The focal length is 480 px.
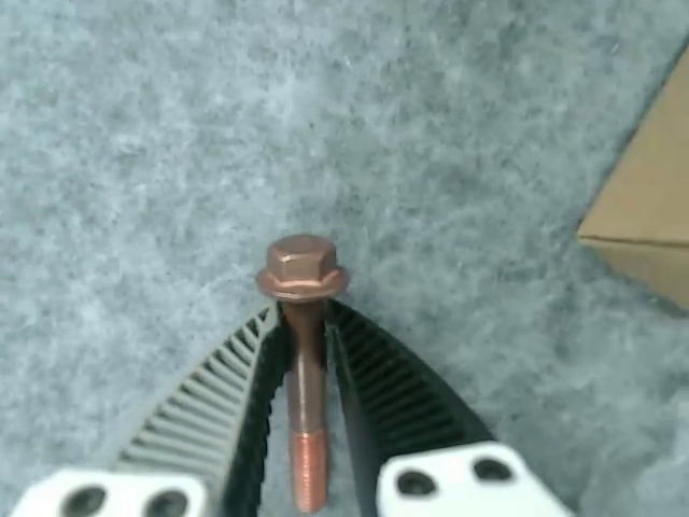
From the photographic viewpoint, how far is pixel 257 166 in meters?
0.120

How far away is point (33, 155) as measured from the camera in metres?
0.114

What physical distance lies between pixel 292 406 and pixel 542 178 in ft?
0.288

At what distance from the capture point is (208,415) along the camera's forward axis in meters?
0.088

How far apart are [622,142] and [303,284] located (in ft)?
0.308

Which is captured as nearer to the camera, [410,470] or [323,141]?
[410,470]

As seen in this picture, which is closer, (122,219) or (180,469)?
(180,469)

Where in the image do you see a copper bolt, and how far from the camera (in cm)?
(305, 366), 11.9 cm

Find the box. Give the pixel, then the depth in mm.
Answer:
(646, 214), 106 mm

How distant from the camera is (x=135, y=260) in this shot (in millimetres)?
118

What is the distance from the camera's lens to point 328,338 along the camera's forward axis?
116mm

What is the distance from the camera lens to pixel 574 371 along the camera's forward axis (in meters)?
0.133

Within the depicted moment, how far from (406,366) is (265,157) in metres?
0.061

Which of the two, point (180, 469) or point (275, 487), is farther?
point (275, 487)

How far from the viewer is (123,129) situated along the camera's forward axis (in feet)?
0.381

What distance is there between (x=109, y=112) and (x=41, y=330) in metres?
0.055

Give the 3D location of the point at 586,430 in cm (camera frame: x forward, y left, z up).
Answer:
(13.5, -6.7, -4.7)

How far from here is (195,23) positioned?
0.384 feet

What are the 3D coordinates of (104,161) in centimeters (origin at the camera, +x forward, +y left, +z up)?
(11.6, 5.7, 2.4)
